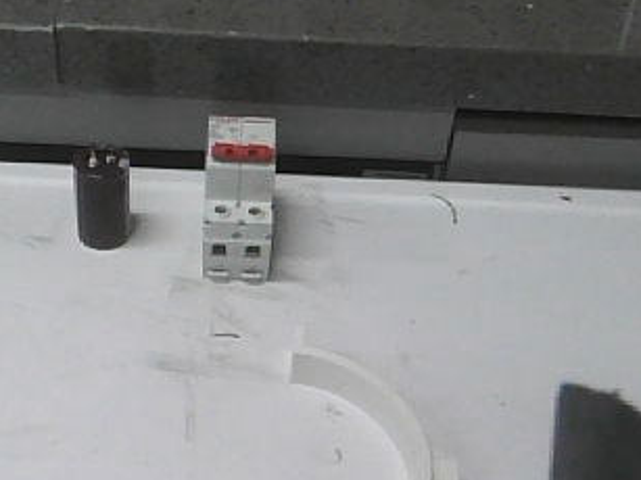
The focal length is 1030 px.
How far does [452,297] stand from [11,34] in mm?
273

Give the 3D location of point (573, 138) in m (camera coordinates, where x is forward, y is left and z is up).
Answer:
(0.615, -0.145, 0.059)

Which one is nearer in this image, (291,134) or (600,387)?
(600,387)

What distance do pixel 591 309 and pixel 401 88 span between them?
153 millimetres

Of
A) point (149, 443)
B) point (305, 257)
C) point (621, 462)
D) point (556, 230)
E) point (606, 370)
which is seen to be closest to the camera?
point (621, 462)

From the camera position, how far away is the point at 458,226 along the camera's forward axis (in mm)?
592

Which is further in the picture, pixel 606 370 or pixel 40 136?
pixel 40 136

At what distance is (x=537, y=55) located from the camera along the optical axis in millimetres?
557

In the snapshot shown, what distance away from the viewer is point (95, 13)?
0.551m

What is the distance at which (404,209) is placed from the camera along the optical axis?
0.599m

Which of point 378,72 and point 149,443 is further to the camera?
point 378,72

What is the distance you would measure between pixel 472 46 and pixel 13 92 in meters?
0.257

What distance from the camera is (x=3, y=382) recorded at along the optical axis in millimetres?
474

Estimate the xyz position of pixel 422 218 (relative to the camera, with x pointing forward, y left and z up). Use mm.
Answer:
(596, -58, 13)

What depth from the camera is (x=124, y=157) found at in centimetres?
52.8

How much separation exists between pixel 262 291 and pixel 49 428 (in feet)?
0.444

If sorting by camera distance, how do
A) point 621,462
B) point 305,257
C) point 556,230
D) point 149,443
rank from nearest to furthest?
point 621,462 < point 149,443 < point 305,257 < point 556,230

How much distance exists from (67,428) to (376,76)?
0.249 metres

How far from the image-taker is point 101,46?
545mm

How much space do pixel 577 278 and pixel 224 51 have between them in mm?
225

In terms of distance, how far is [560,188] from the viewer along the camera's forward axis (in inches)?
24.71

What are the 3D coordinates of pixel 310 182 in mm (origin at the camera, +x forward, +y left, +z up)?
(611, 6, 34)

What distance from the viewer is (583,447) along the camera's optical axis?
11.2 cm
